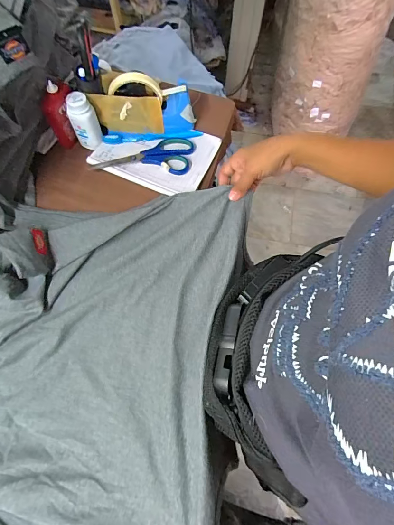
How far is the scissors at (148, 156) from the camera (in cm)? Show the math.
Edge pixels: (90, 165), (187, 171)
Physical span parallel to the image plane: about 17.9 cm
Span in pixels = sqrt((187 - 90)^2 + (171 - 165)^2) = 97 px
Focal length: about 310 px
Depth = focal length * physical span / span in pixels = 310 * 17.9 / 97 = 57.2 cm
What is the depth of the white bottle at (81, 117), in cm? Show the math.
Edge pixels: (71, 92), (96, 148)
Physical span parallel to the image plane: about 10.8 cm
Span in pixels = sqrt((96 - 71)^2 + (148 - 92)^2) = 61 px
Depth = focal length * physical span / span in pixels = 310 * 10.8 / 61 = 54.9 cm
